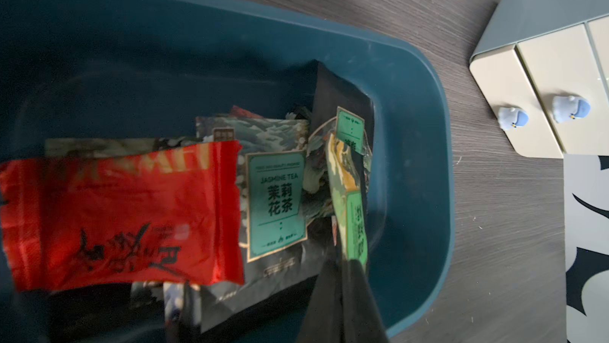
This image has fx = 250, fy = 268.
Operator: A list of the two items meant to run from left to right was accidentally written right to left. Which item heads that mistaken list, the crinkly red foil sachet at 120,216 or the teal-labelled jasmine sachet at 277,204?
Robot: the teal-labelled jasmine sachet
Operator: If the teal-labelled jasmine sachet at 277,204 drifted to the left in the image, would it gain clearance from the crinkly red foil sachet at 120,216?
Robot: no
